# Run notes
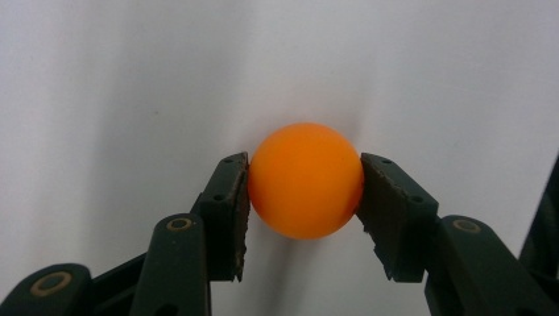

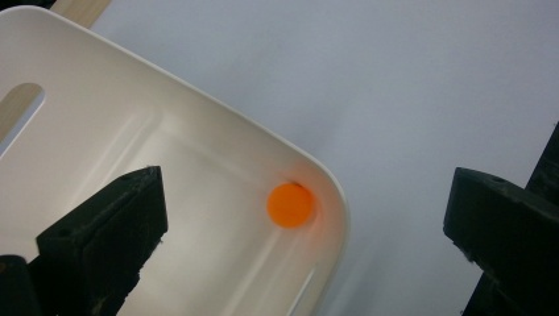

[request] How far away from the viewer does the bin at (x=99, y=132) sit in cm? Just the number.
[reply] 28.8
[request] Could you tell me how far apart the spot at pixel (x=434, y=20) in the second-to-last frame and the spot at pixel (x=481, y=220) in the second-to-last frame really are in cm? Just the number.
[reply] 9.0
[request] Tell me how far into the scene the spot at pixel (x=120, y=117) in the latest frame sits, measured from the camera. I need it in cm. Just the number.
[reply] 29.8
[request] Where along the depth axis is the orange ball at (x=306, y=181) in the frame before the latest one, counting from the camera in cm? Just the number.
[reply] 7.6
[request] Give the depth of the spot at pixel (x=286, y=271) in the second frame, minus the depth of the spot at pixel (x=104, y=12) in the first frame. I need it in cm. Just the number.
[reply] 16.2
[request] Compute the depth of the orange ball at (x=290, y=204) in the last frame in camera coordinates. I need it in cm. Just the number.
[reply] 27.4
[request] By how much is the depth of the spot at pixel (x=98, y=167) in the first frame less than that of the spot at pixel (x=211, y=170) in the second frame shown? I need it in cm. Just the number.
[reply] 17.2
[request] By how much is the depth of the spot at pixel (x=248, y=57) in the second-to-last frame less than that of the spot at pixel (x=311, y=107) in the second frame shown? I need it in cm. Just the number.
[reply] 19.2
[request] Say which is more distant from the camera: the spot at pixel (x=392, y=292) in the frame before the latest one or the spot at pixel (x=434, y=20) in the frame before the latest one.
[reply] spot at pixel (x=392, y=292) in the frame before the latest one
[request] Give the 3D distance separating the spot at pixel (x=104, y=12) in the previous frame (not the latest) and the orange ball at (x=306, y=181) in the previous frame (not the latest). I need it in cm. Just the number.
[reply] 10.8
